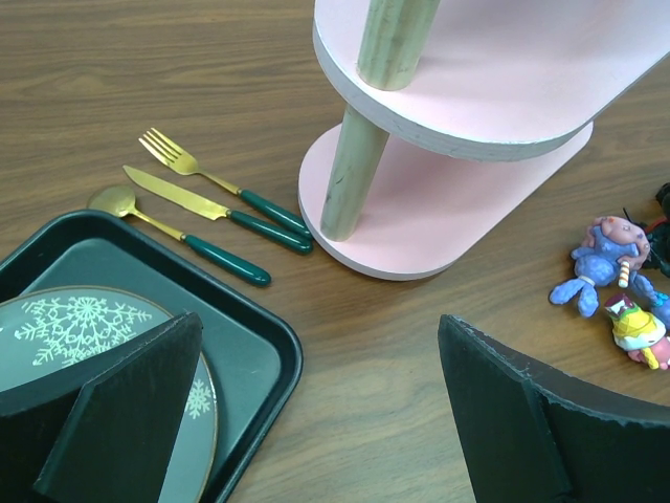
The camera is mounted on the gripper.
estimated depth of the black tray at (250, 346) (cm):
32.9
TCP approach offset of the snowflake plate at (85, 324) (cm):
8.4
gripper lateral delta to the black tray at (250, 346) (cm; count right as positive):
-6.5
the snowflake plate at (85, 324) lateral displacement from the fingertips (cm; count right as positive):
-18.4
